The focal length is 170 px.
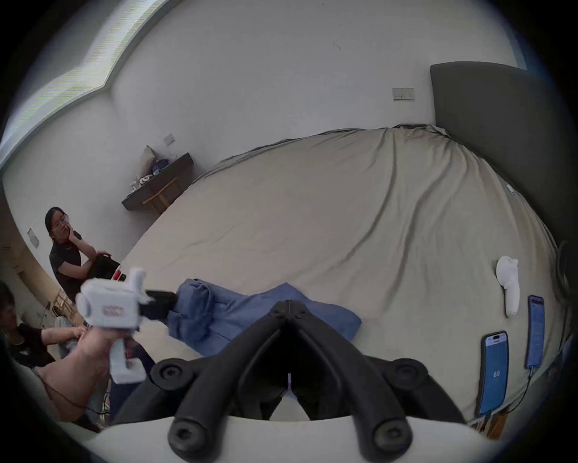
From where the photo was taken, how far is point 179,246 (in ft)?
1.954

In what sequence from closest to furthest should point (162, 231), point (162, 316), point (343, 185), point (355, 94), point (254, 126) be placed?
point (162, 316) → point (343, 185) → point (162, 231) → point (355, 94) → point (254, 126)

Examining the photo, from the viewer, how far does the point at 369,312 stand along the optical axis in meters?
0.248

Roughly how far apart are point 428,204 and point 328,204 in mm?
296

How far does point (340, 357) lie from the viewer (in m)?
0.054

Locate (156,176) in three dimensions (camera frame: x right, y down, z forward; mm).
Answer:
(-1199, -498, 1191)

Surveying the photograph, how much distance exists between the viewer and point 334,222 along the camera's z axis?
1.417 feet

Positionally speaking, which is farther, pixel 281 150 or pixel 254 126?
pixel 254 126

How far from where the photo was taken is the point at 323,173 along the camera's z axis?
0.653 meters

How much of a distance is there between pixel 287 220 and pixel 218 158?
142.3 cm

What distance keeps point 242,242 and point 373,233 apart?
0.353m

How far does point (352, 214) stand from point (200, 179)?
1.324m

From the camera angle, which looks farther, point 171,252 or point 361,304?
point 171,252

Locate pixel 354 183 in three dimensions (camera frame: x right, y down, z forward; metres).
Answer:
(0.221, -0.162, 0.535)

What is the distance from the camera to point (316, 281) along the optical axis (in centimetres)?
32.7

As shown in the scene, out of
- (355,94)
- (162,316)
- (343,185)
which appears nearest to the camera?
(162,316)

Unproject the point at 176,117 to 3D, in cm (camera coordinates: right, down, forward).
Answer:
(-112.9, -115.0, 122.6)

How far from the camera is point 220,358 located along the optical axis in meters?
0.054

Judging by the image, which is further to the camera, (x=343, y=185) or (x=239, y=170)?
(x=239, y=170)

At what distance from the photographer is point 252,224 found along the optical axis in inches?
21.16

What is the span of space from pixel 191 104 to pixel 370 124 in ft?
5.091

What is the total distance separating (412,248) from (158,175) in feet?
5.913

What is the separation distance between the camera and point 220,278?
1.342 feet
